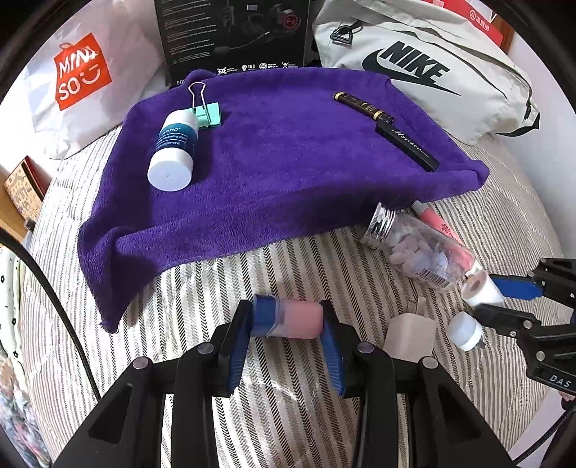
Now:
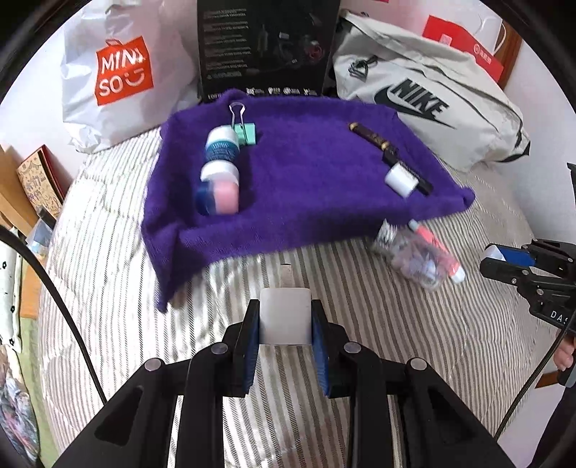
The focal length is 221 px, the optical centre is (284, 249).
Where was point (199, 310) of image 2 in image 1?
[151, 328]
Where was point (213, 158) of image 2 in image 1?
[161, 147]
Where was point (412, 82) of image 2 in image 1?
[405, 44]
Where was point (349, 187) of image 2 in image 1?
[333, 164]
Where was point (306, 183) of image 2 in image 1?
[278, 163]
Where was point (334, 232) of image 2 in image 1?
[313, 222]
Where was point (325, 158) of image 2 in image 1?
[304, 133]
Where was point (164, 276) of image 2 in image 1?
[104, 293]
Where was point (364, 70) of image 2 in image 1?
[349, 36]
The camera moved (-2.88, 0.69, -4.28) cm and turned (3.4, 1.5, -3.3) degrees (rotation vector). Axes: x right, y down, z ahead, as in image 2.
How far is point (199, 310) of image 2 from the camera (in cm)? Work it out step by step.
In image 1: (151, 328)
Lens distortion: too large to triangulate
Depth by eye: about 16.0 cm
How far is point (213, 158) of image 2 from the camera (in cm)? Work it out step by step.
In image 1: (161, 147)
Lens distortion: too large to triangulate
Depth by eye: about 18.3 cm
